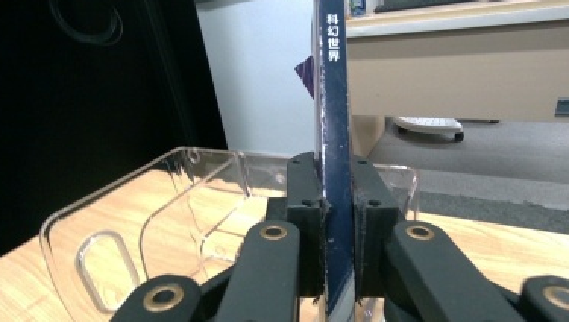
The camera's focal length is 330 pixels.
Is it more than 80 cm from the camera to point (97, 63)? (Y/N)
Y.

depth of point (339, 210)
8 cm.

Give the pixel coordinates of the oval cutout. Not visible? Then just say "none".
(102, 269)

